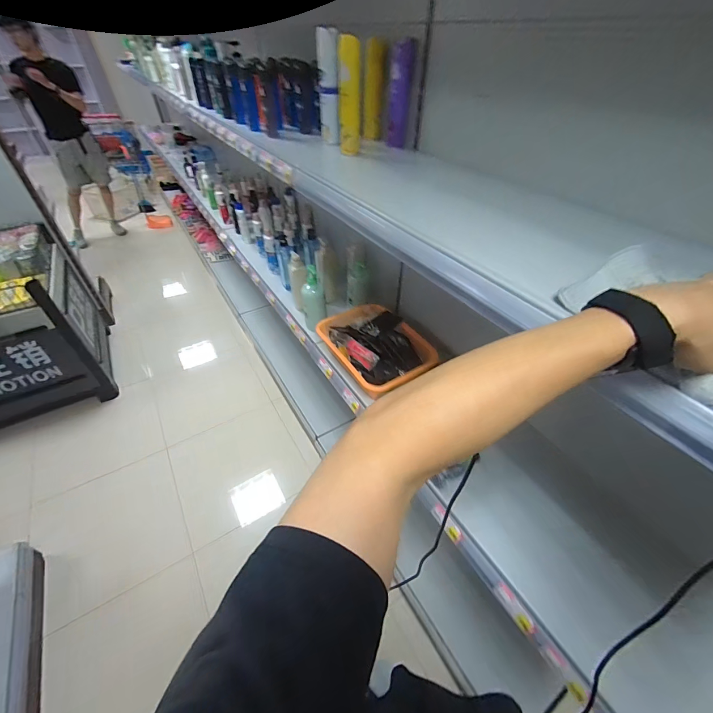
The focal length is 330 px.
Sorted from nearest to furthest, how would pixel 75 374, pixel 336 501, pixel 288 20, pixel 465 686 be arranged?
1. pixel 336 501
2. pixel 465 686
3. pixel 288 20
4. pixel 75 374

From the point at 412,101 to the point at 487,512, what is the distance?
111.9cm

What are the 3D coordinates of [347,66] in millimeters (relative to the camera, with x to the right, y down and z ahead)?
(-21, -709, 817)

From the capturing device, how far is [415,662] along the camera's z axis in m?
1.151

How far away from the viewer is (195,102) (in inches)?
64.29

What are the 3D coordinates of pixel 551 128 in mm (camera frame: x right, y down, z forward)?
(369, -432, 634)

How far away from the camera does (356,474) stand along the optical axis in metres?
0.224

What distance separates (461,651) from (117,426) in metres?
2.117

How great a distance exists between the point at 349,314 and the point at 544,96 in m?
0.808

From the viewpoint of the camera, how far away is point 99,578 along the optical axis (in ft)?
5.250

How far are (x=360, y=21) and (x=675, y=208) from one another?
89.8 cm

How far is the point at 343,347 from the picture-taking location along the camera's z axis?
1.151 m

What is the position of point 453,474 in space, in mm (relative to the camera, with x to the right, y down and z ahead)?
(235, 286, 811)

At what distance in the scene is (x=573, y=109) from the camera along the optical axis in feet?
1.934

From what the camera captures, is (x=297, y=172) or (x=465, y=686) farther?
(x=465, y=686)

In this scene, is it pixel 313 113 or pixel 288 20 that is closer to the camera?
pixel 313 113

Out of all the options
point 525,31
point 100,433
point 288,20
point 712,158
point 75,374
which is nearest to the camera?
point 712,158

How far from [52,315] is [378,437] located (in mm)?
2038

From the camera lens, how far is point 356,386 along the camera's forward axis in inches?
42.13

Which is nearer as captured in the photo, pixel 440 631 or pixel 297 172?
pixel 297 172

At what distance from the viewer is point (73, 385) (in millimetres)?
1895

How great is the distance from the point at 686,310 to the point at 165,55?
8.327 feet

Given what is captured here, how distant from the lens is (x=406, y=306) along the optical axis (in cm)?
135.1
